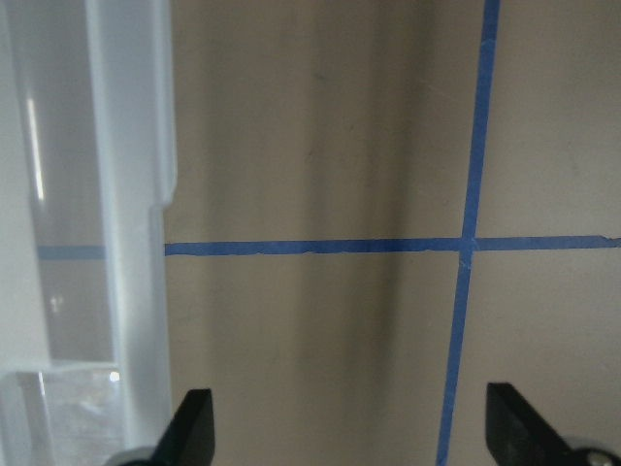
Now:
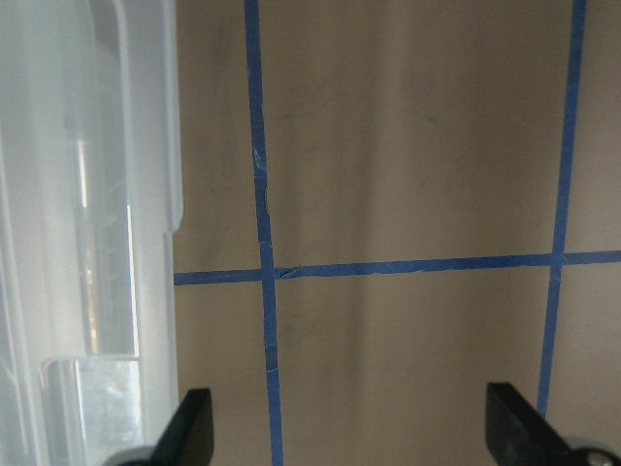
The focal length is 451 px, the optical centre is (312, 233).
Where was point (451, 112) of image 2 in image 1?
[343, 68]
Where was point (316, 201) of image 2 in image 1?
[185, 169]
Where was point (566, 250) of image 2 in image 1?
[477, 235]
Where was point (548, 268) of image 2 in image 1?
[457, 254]
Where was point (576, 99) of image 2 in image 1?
[492, 58]
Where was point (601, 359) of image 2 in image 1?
[515, 355]
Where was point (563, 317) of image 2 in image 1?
[473, 309]
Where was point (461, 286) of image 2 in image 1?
[357, 271]
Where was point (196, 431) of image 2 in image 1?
on the gripper
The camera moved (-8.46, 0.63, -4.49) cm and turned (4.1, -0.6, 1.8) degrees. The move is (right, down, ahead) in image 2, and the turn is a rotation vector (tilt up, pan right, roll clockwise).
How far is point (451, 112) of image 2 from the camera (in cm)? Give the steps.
In image 1: (343, 68)
Lens distortion: small
Without the rotation = (343, 68) rotated by (-4.1, 0.6, -1.8) degrees = (342, 103)
Shift in x = 342 - 451 = -109 px
Pixels from centre = 342 - 312 = 30 px
Depth = (focal length × move right - pixels from centre × move ahead) / shift = (451 × (-8.46) - 30 × (-4.49)) / (-109) = (-3815.46 - (-134.7)) / (-109) = -3680.76 / (-109) = 33.8 cm
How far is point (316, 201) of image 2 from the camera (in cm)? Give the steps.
In image 1: (185, 169)
Lens distortion: small
Without the rotation = (185, 169) rotated by (-4.1, 0.6, -1.8) degrees = (190, 206)
Shift in x = 190 - 316 = -126 px
Pixels from centre = 190 - 312 = -122 px
Depth = (focal length × move right - pixels from centre × move ahead) / shift = (451 × (-8.46) - (-122) × (-4.49)) / (-126) = (-3815.46 - 547.78) / (-126) = -4363.24 / (-126) = 34.6 cm
